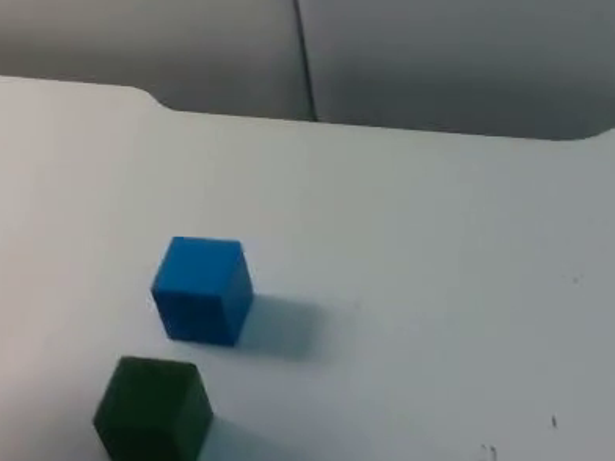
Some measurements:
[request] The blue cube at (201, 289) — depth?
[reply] Roughly 619mm from the viewpoint.
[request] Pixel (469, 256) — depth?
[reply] Roughly 681mm from the viewpoint.
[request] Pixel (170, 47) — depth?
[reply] Roughly 923mm from the viewpoint.
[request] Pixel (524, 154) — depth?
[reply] Roughly 759mm from the viewpoint.
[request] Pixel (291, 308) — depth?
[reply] Roughly 664mm from the viewpoint.
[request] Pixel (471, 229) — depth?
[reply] Roughly 702mm from the viewpoint.
